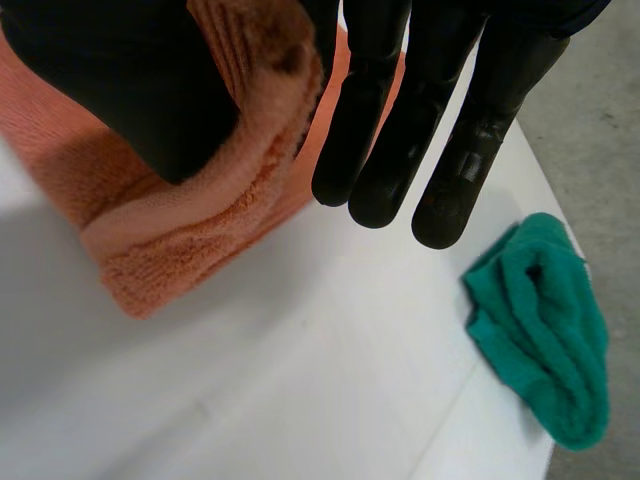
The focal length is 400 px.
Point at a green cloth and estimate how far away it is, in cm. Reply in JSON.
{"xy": [536, 325], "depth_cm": 30.3}
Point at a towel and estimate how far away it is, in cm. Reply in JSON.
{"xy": [78, 159], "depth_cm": 17.6}
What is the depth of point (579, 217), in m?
0.634
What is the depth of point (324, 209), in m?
0.275
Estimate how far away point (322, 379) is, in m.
0.230
